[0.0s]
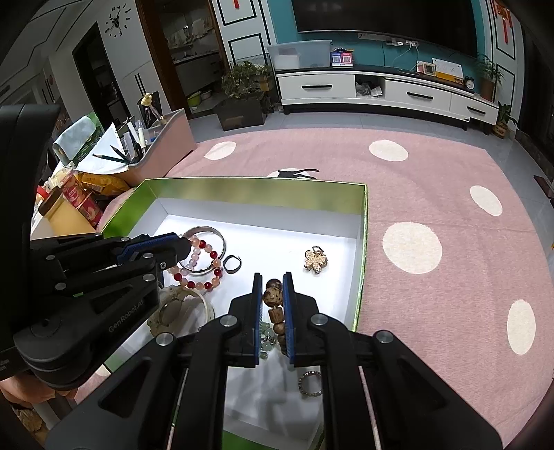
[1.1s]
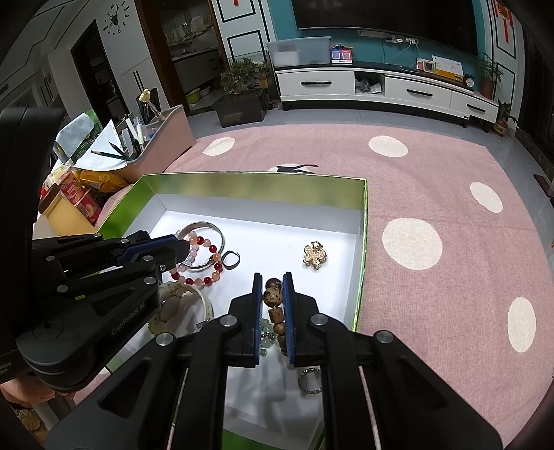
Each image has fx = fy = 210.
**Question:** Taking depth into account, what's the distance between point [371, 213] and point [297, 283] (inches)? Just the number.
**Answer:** 4.7

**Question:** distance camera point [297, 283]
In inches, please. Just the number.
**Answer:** 7.5

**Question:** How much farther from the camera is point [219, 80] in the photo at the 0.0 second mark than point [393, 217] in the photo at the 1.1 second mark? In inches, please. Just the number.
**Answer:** 111.3

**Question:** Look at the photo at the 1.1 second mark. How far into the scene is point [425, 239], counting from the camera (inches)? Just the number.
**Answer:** 7.5

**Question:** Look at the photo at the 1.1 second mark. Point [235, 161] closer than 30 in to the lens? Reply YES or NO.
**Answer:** YES

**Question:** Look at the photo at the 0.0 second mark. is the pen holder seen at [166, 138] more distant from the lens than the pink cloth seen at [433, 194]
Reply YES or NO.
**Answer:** YES

